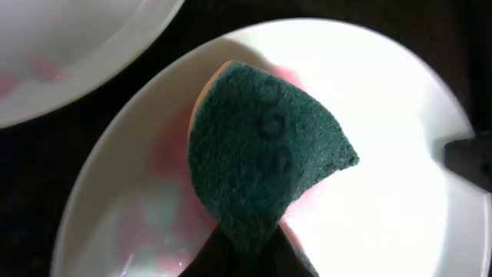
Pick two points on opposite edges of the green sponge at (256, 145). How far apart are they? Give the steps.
True size ≈ 4.8 cm
Endpoints: (199, 198), (310, 96)
Apparent size = √((310 - 199)² + (198 - 96)²) = 151 px
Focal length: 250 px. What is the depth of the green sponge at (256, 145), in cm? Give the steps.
Depth = focal length · true size / apparent size = 250 · 4.8 / 151 = 7.9 cm
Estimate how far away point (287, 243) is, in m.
0.069
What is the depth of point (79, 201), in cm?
8.8
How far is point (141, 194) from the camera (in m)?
0.099
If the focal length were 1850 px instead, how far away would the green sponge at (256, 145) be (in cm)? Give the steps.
Depth = focal length · true size / apparent size = 1850 · 4.8 / 151 = 58.8 cm
